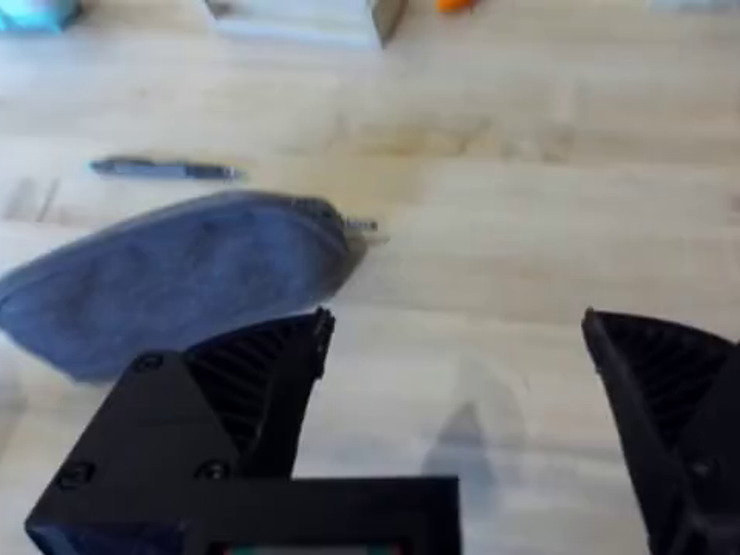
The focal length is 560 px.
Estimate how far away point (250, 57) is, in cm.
53.8
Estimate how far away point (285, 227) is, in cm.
37.6
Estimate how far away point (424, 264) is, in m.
0.425
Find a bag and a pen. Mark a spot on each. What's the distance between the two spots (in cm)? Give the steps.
Bag: at (168, 278), depth ≈ 37.6 cm
Pen: at (165, 170), depth ≈ 48.9 cm
Offset across the image ≈ 10.9 cm
Depth offset = 48.9 - 37.6 = 11.3 cm
Total distance = √(offset across the image² + depth offset²) = √(10.9² + 11.3²) = 15.7 cm
